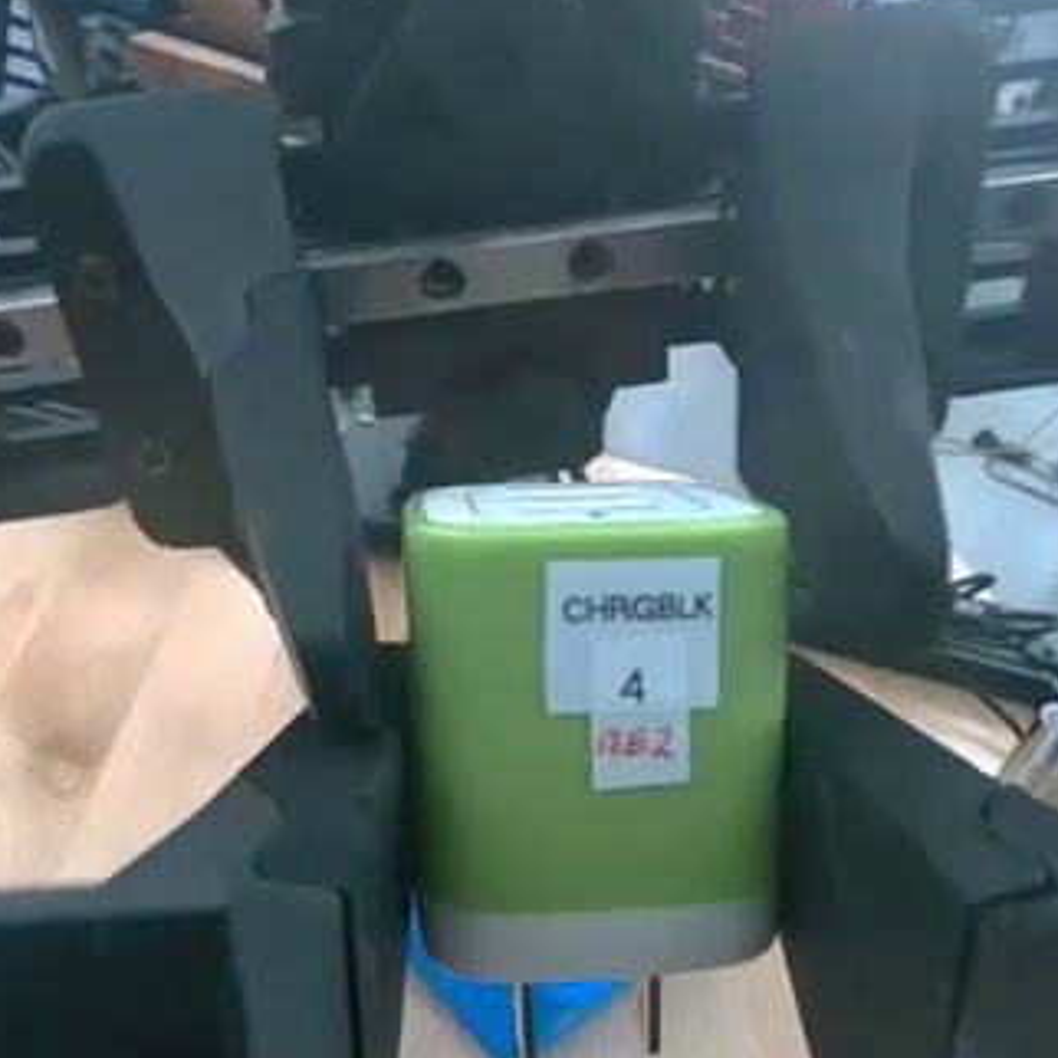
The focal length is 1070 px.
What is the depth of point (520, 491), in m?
0.104
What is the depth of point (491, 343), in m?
0.160
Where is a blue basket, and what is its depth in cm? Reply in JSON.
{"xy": [487, 1007], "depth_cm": 31.3}
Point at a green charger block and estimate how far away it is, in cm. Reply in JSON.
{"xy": [596, 593], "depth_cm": 8.7}
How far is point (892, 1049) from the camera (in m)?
0.078
